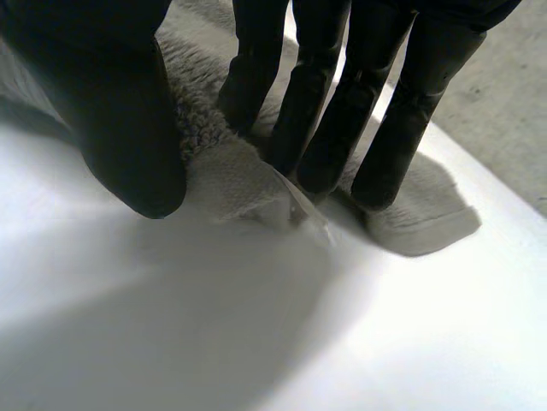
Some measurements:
the spot at (520, 91) camera depth - 51.2 cm
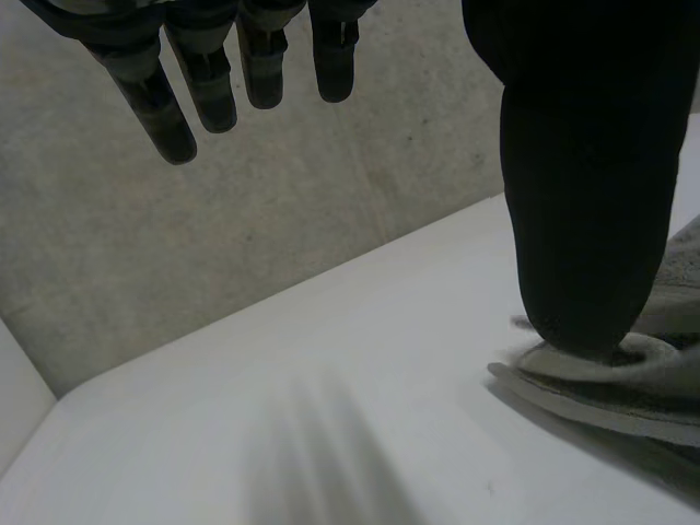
the spot at (125, 216) camera depth - 62.1 cm
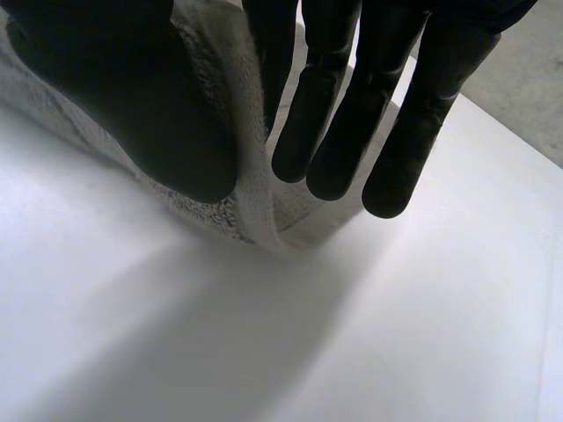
the spot at (535, 77) camera depth - 52.0 cm
